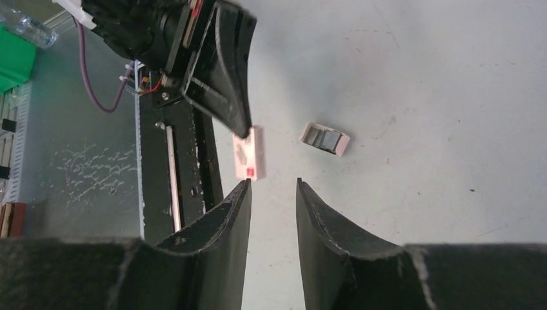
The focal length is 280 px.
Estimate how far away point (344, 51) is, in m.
0.423
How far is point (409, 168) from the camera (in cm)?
34.8
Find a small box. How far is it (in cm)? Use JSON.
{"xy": [249, 154], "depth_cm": 28.4}
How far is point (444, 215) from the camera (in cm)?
32.2
